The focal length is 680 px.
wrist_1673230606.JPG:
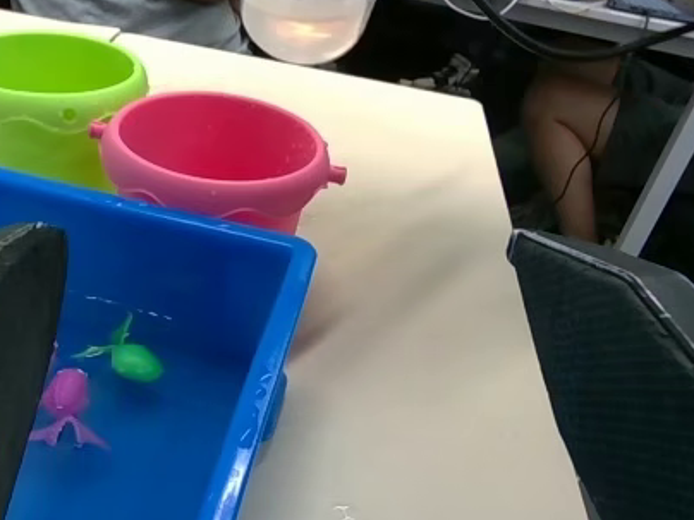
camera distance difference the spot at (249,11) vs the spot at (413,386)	70 millimeters
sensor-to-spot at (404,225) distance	452 millimeters
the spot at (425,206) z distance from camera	477 millimeters
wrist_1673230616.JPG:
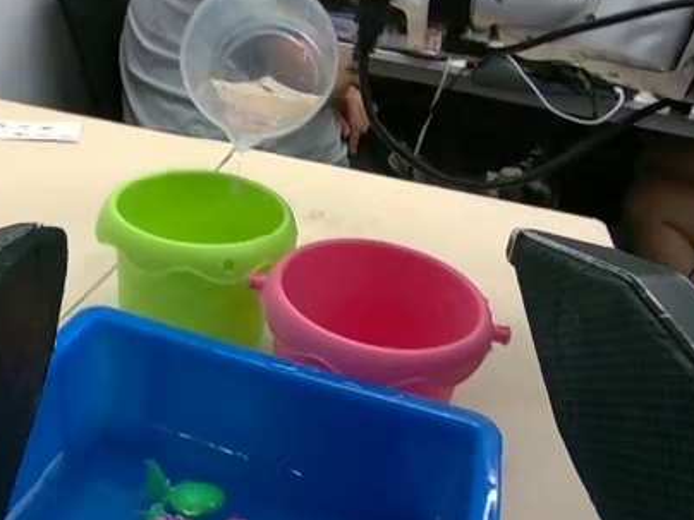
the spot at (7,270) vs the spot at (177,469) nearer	the spot at (7,270)
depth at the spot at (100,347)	290 millimeters
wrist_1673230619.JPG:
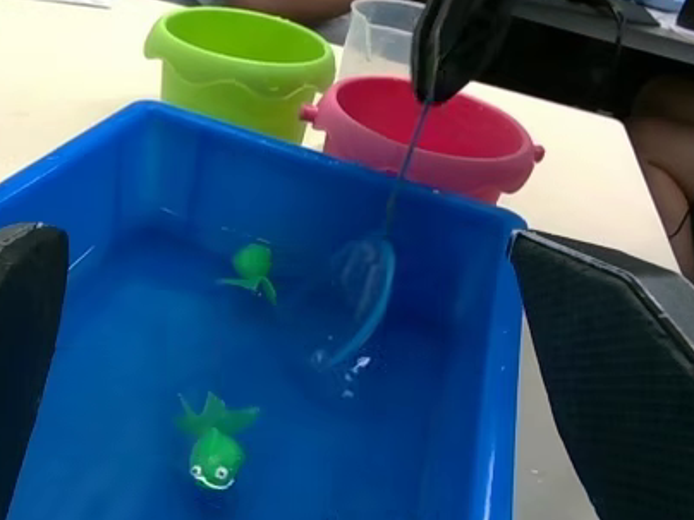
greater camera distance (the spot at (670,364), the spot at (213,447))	the spot at (213,447)
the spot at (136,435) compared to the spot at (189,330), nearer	the spot at (136,435)
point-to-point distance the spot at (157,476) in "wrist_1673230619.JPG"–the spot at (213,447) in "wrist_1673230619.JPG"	20 millimeters
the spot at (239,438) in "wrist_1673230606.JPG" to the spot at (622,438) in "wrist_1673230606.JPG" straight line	141 millimeters
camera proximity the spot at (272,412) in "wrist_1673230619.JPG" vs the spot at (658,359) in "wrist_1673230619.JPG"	the spot at (658,359) in "wrist_1673230619.JPG"
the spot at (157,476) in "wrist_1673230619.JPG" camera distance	216 millimeters
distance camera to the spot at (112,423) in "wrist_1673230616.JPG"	308 millimeters
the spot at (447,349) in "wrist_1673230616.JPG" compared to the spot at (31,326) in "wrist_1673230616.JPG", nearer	the spot at (31,326) in "wrist_1673230616.JPG"
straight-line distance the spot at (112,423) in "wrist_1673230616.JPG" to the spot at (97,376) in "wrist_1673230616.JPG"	28 millimeters
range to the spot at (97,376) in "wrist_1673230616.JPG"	293 millimeters
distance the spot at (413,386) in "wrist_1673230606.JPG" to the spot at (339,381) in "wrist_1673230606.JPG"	36 millimeters
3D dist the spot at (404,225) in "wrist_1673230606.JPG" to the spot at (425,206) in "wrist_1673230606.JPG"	32 millimeters
